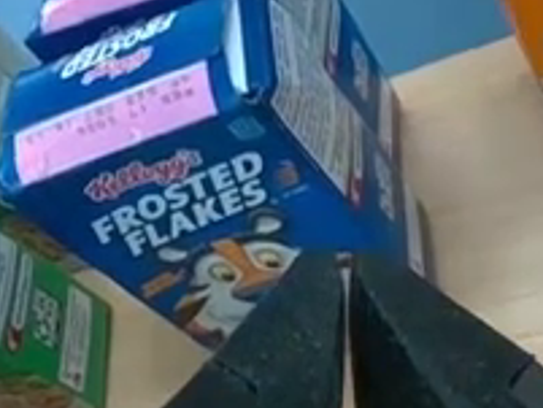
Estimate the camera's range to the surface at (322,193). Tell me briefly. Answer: The depth of the surface at (322,193) is 21.4 cm.
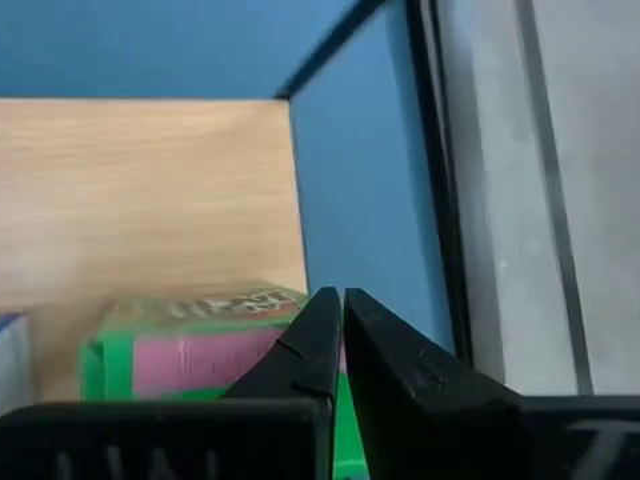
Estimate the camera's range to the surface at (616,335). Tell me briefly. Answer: The depth of the surface at (616,335) is 162.1 cm.
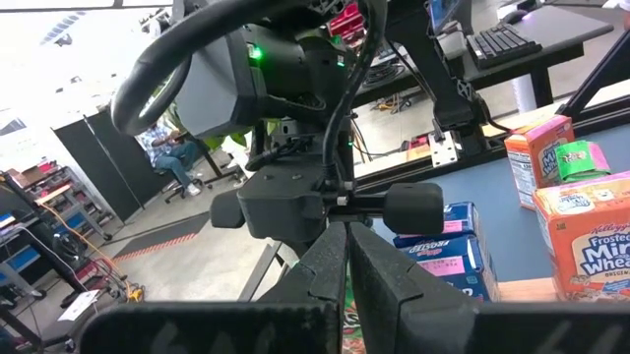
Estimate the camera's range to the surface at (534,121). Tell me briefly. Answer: The depth of the surface at (534,121) is 66.6 cm.
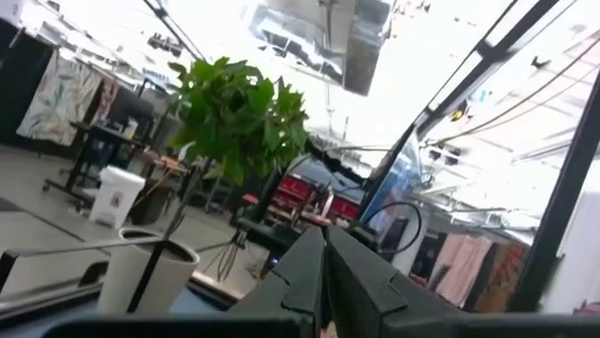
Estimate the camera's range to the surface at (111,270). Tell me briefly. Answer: The depth of the surface at (111,270) is 48.9 cm.
